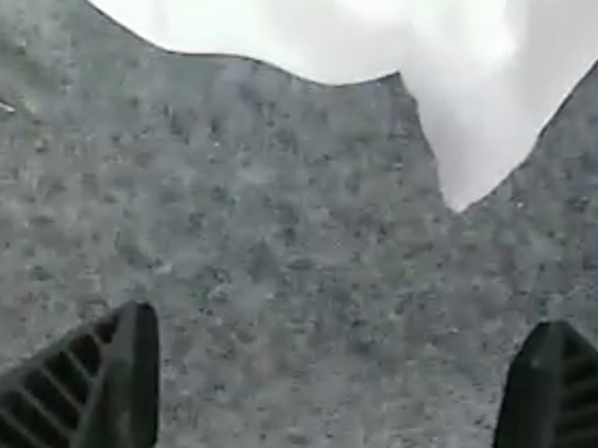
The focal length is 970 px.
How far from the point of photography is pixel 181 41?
18.6cm

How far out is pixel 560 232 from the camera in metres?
0.21

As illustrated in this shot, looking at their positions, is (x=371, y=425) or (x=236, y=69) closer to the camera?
(x=236, y=69)

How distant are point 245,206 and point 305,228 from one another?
14 mm

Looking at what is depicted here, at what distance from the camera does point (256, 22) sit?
185 millimetres

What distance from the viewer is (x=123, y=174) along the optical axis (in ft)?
0.65

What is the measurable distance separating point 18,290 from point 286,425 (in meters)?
0.07

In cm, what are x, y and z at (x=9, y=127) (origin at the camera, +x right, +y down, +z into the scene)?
(-5.9, -1.9, 19.2)

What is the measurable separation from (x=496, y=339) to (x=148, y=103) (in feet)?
0.31

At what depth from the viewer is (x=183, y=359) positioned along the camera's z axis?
222 millimetres

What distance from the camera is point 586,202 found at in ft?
0.68

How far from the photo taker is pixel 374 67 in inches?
7.48

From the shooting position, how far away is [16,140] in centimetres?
19.4

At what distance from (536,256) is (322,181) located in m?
0.05

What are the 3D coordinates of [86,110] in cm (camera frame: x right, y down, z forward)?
(-4.3, -2.3, 19.1)

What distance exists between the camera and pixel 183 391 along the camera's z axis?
226mm

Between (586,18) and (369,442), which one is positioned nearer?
(586,18)

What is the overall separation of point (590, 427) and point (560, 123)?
10.3 cm

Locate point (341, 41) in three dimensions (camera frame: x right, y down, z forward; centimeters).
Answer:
(0.8, -3.5, 18.7)

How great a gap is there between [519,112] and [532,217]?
2.5 centimetres
